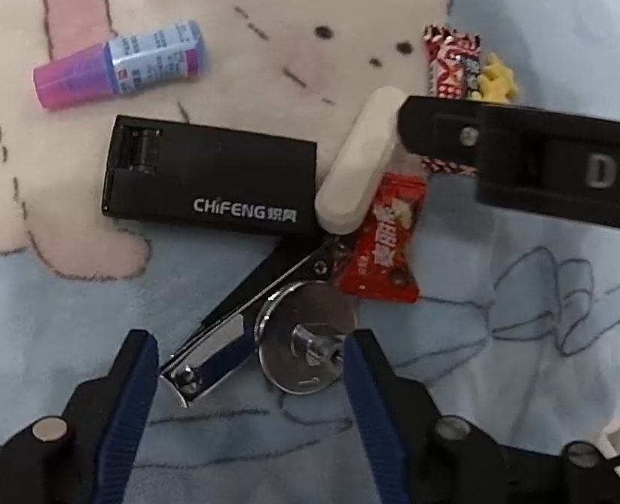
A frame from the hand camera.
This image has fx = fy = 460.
<question>how far apart the spot at x=44, y=357 and the spot at x=93, y=29
Report lengths in inches. Leave out the unit.</question>
<answer>4.5</answer>
<question>how far apart the spot at x=111, y=223 and the spot at x=551, y=183
Report lengths in inches. Leave out the unit.</question>
<answer>4.8</answer>
<question>how far apart the spot at x=304, y=311 and the spot at x=597, y=164
Report lengths in inches. Leave out the unit.</question>
<answer>4.0</answer>
<question>Is the gap between the camera and the spot at x=551, y=183 smaller than 6 inches? Return a boolean.</question>
<answer>true</answer>
<question>Give me the depth of the spot at x=93, y=29. Report lengths in inches. Leave out the unit.</question>
<answer>5.4</answer>
<question>The spot at x=201, y=478 — depth, in inches? Leave out the unit.</question>
<answer>5.4</answer>
